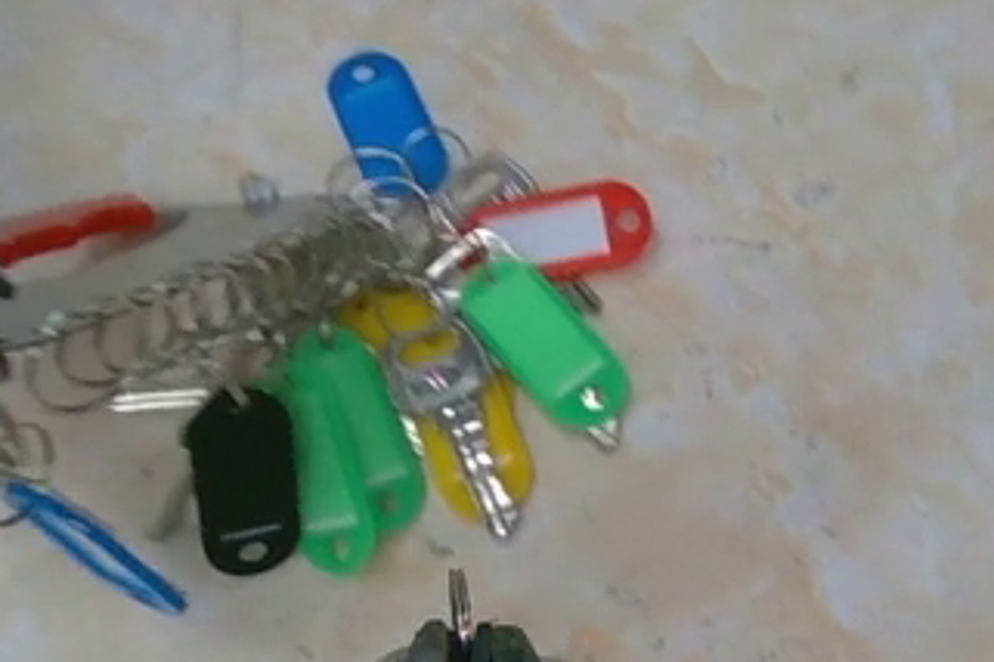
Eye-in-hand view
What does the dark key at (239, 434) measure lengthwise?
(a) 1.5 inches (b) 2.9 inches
(a) 1.5 inches
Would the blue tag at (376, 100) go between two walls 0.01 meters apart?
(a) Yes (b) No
(b) No
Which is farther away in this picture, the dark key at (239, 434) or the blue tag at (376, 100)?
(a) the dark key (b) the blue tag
(b) the blue tag
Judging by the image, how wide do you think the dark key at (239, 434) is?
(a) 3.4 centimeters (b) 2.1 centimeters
(b) 2.1 centimeters
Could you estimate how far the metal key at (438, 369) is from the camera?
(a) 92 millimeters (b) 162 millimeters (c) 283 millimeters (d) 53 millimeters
(c) 283 millimeters
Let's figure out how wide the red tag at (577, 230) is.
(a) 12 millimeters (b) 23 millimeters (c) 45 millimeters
(b) 23 millimeters
